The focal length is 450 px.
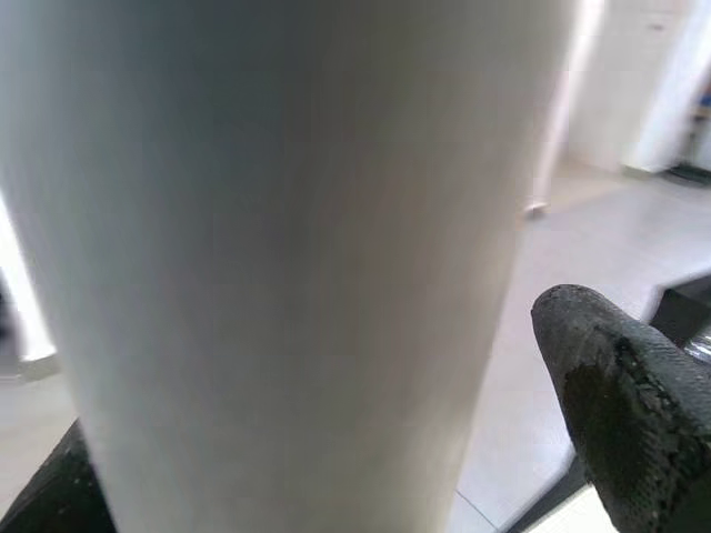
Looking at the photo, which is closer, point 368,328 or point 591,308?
point 368,328

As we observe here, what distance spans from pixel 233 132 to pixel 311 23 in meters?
0.01

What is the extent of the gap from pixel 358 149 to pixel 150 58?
2.1 centimetres

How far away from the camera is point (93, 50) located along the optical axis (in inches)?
1.67

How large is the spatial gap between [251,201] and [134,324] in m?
0.02

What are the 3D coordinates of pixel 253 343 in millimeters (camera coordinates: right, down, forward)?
(-11, 9, 47)

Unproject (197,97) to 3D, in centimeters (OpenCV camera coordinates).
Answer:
(-1.5, -1.5, 4.2)

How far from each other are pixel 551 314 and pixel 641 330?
0.68 inches

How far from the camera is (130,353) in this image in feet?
0.20

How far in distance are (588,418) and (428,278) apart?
4.0 centimetres

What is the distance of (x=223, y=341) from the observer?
47 millimetres

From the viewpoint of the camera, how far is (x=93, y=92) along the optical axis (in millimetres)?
43

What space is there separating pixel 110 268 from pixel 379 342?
0.108ft

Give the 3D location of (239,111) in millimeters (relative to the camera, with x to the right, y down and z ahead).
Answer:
(-11, -14, 41)

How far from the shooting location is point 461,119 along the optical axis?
47 mm

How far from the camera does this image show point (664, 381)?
0.202 ft

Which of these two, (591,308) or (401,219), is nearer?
(401,219)

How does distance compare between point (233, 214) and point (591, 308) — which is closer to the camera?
point (233, 214)

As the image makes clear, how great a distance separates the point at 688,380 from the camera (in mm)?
61

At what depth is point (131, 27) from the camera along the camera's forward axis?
0.04 meters

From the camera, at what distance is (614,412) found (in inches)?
2.56
